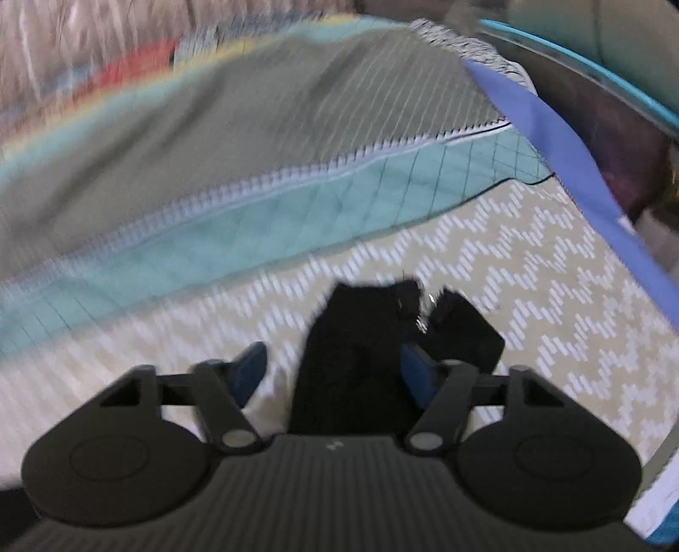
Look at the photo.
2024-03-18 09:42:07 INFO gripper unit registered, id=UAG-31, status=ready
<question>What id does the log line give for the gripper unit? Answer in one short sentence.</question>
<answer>The gripper unit's id is UAG-31.</answer>
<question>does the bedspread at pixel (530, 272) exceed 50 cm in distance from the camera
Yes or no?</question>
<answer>No</answer>
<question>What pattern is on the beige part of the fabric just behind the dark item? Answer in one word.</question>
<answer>Zigzag</answer>
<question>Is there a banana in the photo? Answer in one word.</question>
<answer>No</answer>
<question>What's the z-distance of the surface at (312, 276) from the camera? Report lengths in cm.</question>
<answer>26.1 cm</answer>
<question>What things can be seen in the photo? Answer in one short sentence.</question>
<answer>A bundle of black cloth lies on a patchwork bedspread, with a black gripper in front.</answer>
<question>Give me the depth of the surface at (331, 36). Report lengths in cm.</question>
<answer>41.3 cm</answer>
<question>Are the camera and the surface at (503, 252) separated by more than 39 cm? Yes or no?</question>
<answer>No</answer>
